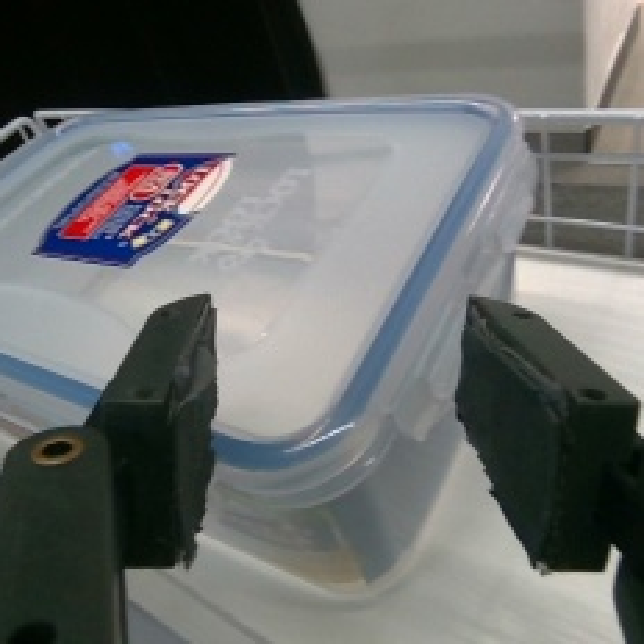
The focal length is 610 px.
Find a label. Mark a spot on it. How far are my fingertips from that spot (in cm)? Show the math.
Where the fingertips would meet: pixel (335, 345), depth ≈ 11.2 cm
Label: pixel (142, 201), depth ≈ 17.9 cm
Forward = object depth − fingertip depth = 17.9 − 11.2 = 6.7 cm
Right of the fingertips ≈ -5.2 cm
Down from the fingertips ≈ -3.9 cm
Straight-line distance = √(forward² + right² + down²) = √(6.7² + (-5.2)² + (-3.9)²) = 9.3 cm
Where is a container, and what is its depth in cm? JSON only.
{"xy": [331, 212], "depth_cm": 14.5}
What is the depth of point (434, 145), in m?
0.152
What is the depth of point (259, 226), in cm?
15.0
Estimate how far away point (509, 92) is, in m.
1.576
